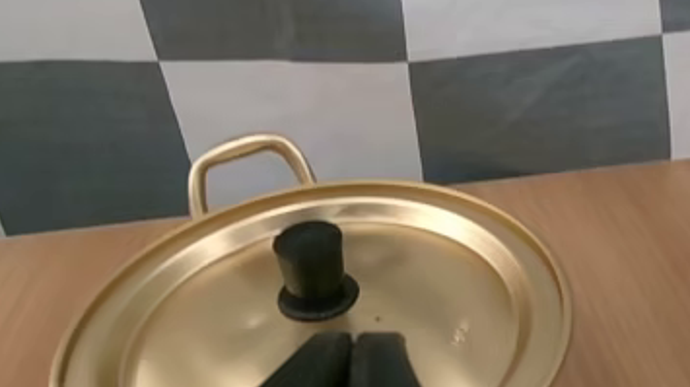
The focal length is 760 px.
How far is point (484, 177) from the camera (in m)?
0.473
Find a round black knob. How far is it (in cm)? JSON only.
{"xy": [315, 294], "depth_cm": 25.9}
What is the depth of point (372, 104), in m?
0.458
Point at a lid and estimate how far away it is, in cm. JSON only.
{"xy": [216, 304], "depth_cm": 27.6}
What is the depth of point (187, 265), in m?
0.294
